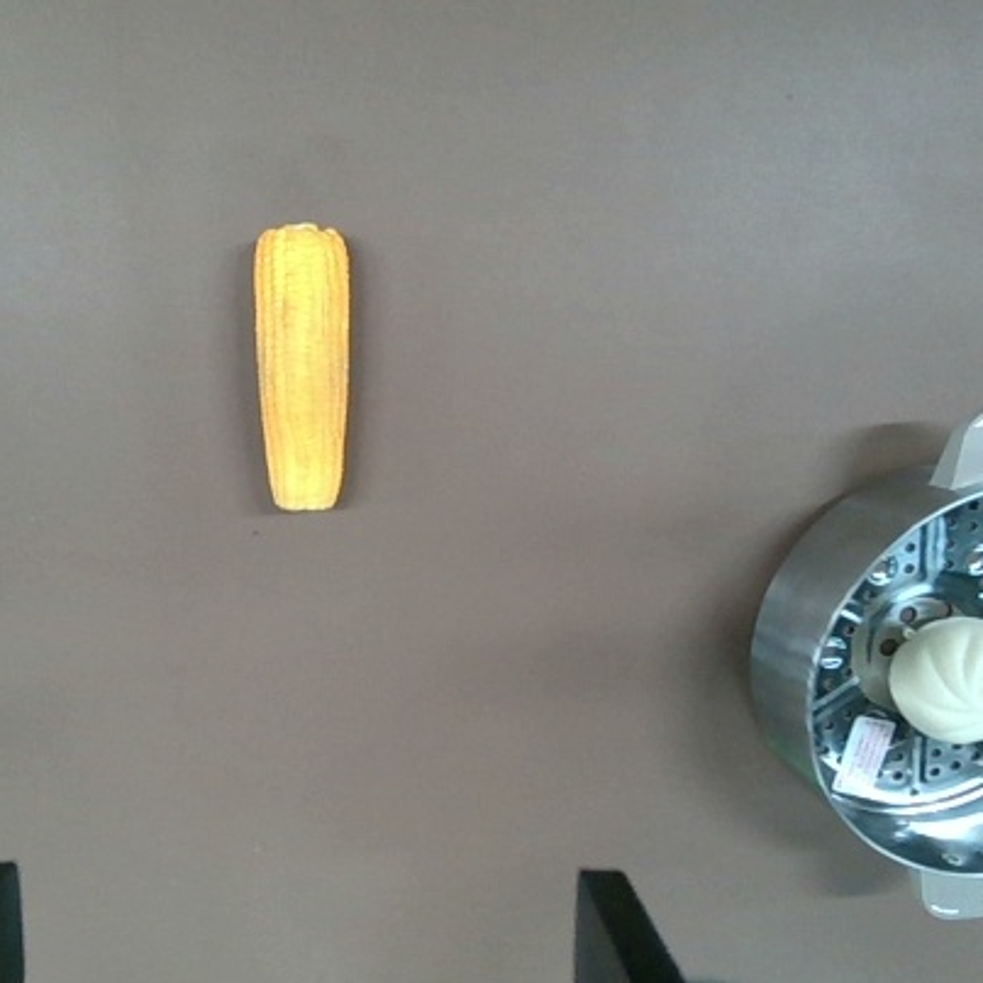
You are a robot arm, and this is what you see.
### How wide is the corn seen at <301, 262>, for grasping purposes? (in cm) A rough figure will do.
5 centimeters wide.

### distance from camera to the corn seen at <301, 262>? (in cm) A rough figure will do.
About 49 centimeters from the camera.

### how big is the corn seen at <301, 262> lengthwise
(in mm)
It measures roughly 152 millimeters.

